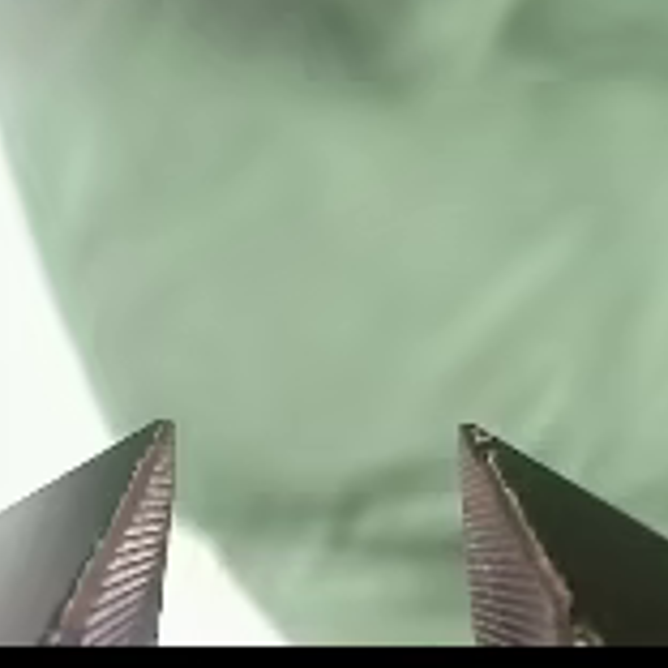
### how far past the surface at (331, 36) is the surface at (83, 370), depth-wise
I'd say 1.3 inches.

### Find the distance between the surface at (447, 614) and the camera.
13.8 inches.

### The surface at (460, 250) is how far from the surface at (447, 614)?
It's about 5.9 inches.

